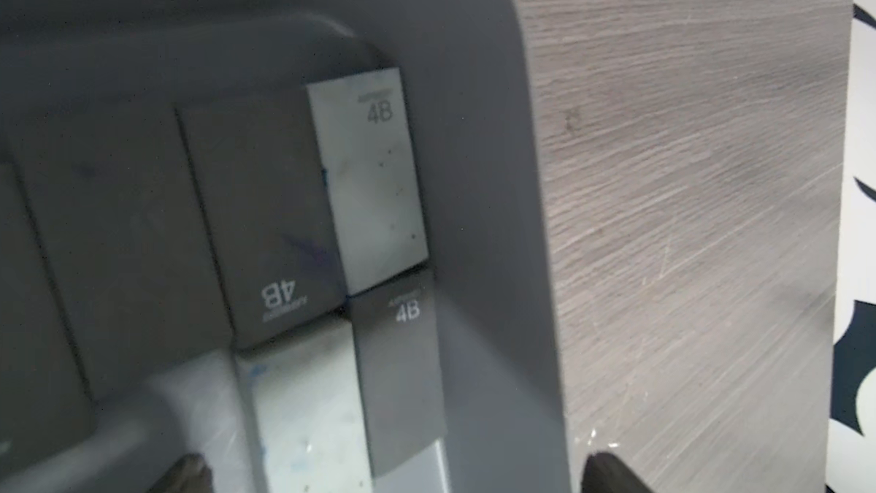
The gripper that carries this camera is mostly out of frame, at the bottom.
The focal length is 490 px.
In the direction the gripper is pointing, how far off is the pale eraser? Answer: ~0.8 cm
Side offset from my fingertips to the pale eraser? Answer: 1.6 cm left
